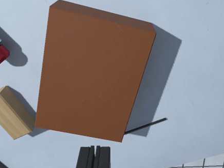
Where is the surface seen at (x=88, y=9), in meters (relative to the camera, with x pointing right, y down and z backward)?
(-0.020, -0.065, -0.206)

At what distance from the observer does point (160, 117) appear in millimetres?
271

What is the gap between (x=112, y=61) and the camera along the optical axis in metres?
0.202

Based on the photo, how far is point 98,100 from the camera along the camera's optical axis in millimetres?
221

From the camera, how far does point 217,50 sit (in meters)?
0.231

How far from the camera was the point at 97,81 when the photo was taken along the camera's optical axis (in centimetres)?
21.1

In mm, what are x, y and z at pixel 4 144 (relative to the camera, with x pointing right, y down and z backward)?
(-125, 71, -294)

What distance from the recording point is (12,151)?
0.980 feet

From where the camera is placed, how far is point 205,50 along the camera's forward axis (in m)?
0.231

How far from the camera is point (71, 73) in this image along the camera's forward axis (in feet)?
0.683

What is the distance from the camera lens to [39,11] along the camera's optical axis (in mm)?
218
